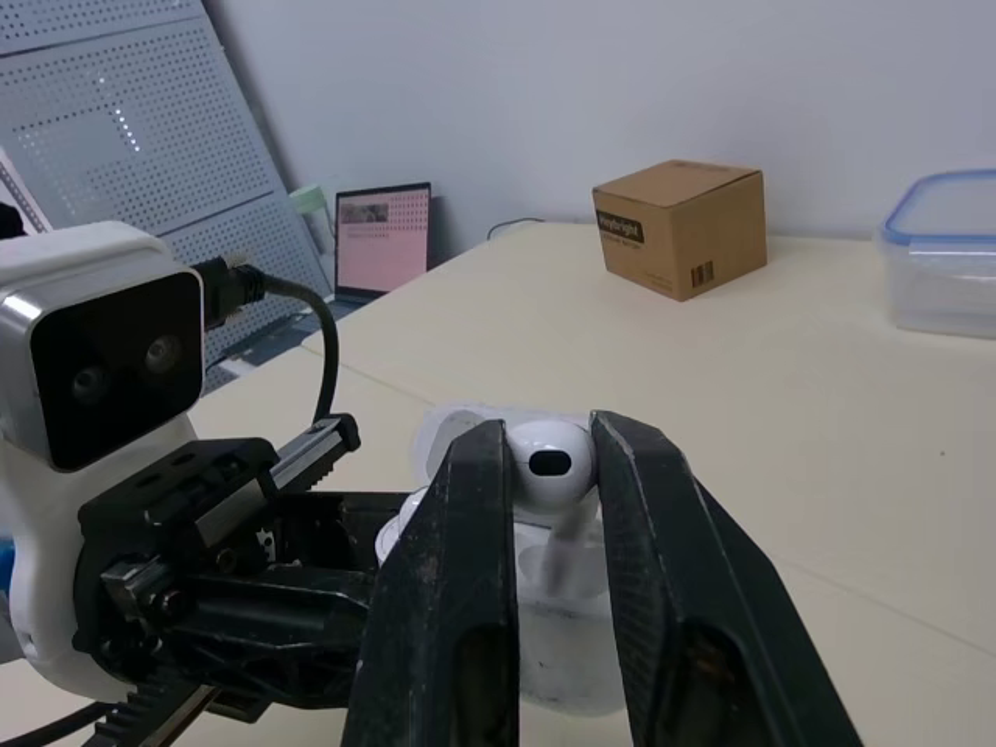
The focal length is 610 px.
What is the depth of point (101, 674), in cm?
13.6
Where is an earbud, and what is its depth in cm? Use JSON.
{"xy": [551, 450], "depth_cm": 9.3}
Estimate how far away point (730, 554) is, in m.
0.07
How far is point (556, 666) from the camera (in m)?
0.11
